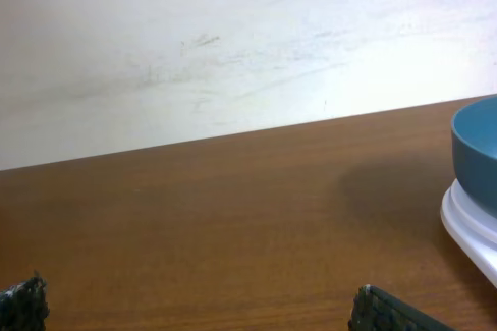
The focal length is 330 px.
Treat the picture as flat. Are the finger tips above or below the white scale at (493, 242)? below
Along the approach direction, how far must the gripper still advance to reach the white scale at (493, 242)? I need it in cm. 14.3
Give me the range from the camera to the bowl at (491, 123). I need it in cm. 31.2
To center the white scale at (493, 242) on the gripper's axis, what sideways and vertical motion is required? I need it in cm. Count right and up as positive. (+23.0, -8.5)
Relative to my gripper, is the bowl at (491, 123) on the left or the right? right
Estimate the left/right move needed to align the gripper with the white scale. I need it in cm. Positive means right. +23.0
